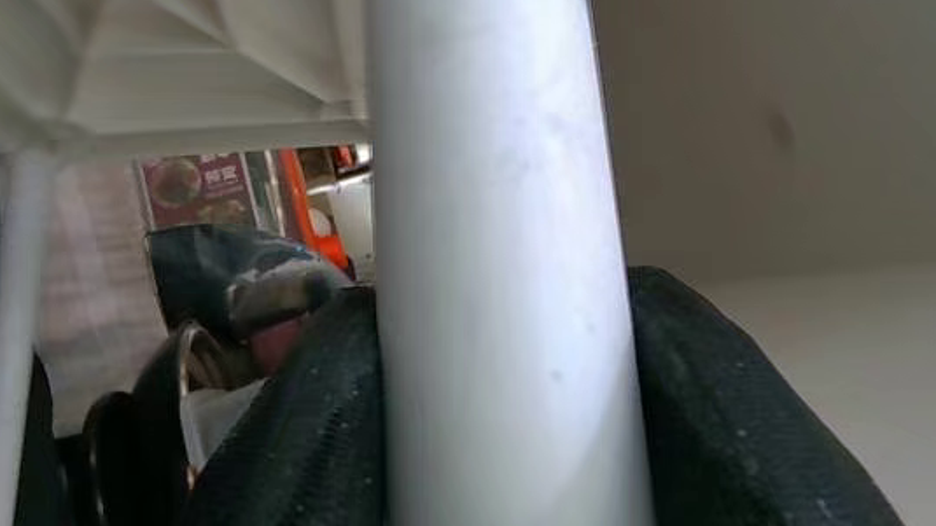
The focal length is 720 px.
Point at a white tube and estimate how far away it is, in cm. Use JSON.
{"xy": [520, 483], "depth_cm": 6.8}
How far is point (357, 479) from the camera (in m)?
0.07
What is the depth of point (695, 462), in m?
0.07
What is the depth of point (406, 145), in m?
0.08
